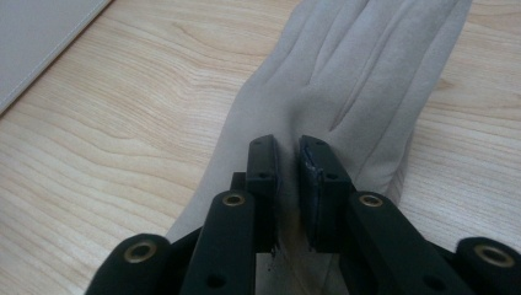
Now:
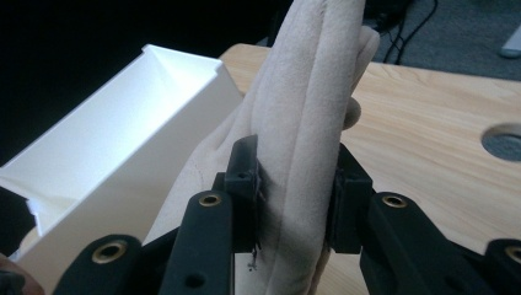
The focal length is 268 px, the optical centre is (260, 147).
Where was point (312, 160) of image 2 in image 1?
moved
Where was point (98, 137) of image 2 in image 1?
out of view
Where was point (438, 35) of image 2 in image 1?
out of view
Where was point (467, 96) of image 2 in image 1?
out of view
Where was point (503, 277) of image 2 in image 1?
on the gripper
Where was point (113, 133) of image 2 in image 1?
out of view
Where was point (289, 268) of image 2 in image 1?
moved
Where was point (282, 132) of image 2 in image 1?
moved
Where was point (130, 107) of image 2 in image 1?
out of view
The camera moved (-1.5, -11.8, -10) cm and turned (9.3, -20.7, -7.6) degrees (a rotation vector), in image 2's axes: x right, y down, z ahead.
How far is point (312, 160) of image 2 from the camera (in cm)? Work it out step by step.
In image 1: it moved, so can't triangulate
Depth ~ 7.9 cm
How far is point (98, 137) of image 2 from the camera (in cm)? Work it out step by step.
In image 1: out of view, so can't triangulate
Depth ~ 41.9 cm
